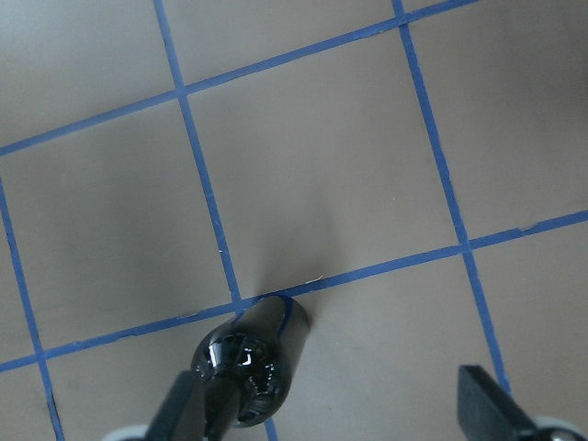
Tell me the distance from the viewpoint to the surface at (41, 245). (in meters)

~0.48 m.

what's the real distance the surface at (425, 90) to the surface at (146, 159)
(in meters)

~0.31 m.

As seen in the photo, which lies farther from the camera: the surface at (208, 396) or the surface at (163, 115)?

The surface at (163, 115).

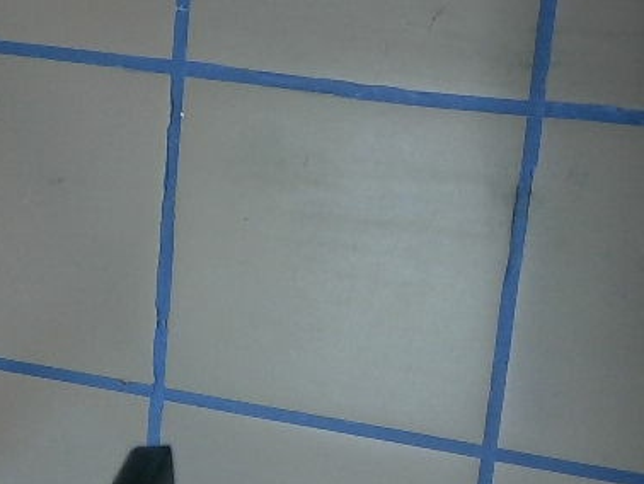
Tell me the distance from the viewpoint to the surface at (217, 31). (in meters)

~0.53 m.

what's the real distance the surface at (263, 217) to the surface at (319, 339)
(in meters)

~0.09 m.

